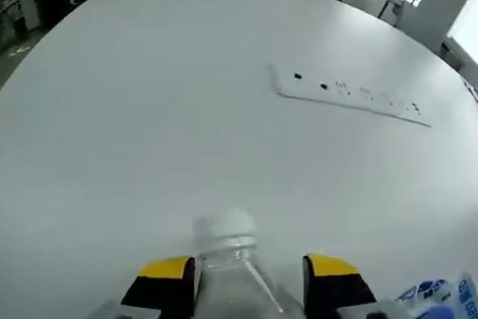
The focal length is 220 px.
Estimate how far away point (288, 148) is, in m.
0.176
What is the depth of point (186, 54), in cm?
21.9
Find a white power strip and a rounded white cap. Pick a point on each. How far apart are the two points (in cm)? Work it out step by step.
White power strip: pixel (290, 83), depth ~ 22.0 cm
Rounded white cap: pixel (229, 224), depth ~ 13.6 cm
Offset in the image plane ~ 13.9 cm
Depth offset = 22.0 - 13.6 = 8.4 cm
Distance = sqrt(offset in the image plane**2 + depth offset**2) = sqrt(13.9**2 + 8.4**2) = 16.2 cm
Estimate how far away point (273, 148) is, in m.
0.172
